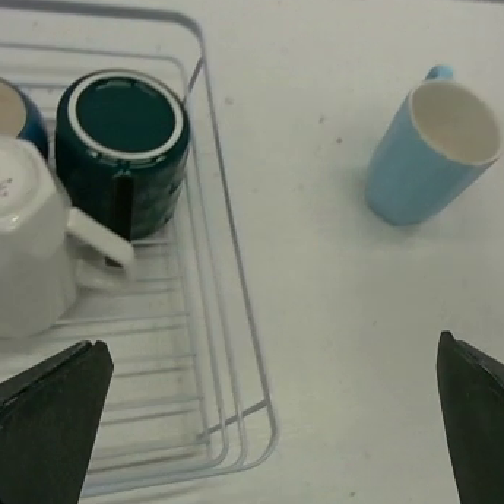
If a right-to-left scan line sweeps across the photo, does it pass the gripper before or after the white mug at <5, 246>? before
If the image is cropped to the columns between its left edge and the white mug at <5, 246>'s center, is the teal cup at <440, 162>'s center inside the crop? no
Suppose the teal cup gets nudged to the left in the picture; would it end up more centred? yes
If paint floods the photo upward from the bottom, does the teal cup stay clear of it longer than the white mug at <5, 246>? yes
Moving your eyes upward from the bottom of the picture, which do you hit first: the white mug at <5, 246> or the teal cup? the white mug
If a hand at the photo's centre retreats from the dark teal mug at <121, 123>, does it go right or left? right
